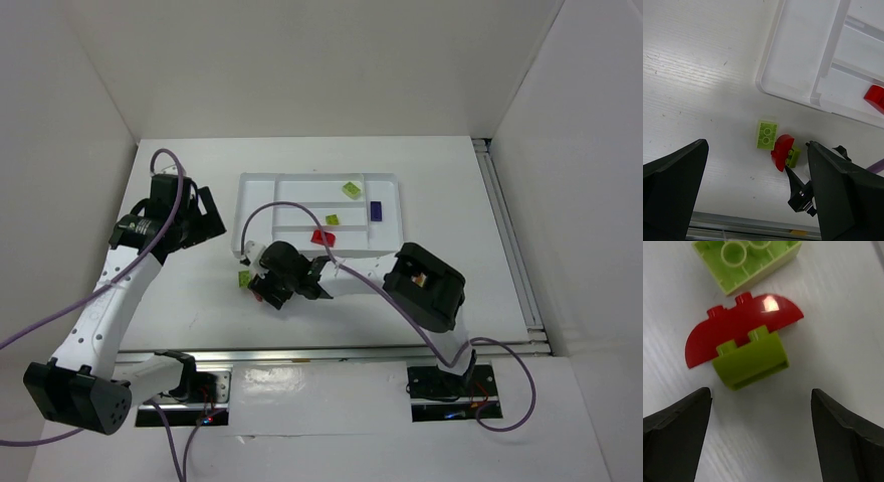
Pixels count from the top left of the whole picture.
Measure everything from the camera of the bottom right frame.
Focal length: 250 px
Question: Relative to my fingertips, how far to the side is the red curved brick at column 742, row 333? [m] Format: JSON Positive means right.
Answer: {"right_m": -0.007}

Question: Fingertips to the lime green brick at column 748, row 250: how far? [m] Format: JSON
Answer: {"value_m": 0.080}

